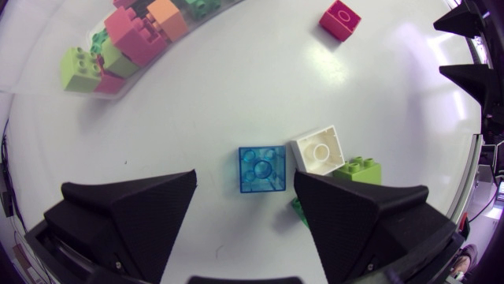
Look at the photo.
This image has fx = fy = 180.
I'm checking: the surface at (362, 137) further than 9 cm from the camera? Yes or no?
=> yes
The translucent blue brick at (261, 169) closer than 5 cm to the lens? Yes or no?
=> no
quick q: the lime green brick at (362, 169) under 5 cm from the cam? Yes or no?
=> no
